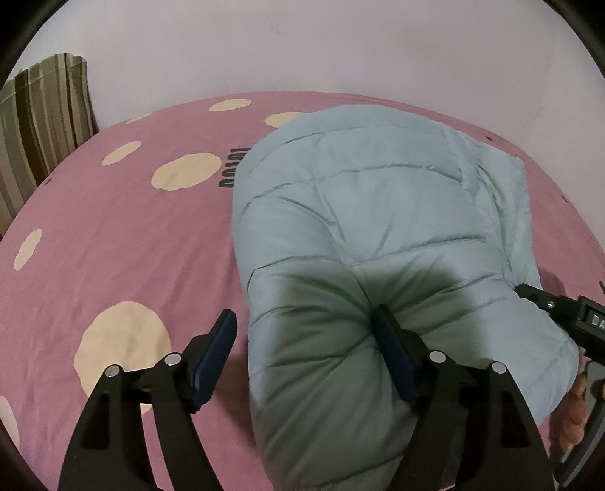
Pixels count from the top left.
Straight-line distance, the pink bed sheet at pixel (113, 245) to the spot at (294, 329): 22.2 cm.
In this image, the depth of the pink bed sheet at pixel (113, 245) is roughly 18.6 cm.
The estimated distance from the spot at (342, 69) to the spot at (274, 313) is 69.7 cm.
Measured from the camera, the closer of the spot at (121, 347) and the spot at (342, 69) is the spot at (121, 347).
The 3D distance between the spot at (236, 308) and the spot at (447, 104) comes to 82.7 cm.
